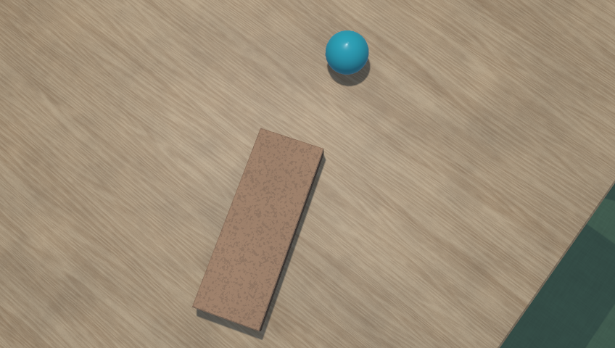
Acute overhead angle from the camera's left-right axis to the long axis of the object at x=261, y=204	71 degrees
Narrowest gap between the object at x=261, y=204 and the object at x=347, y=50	6.8 cm
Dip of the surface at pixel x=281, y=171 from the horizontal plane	0 degrees
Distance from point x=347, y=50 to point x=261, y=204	14.5 cm
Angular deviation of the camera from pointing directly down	14 degrees
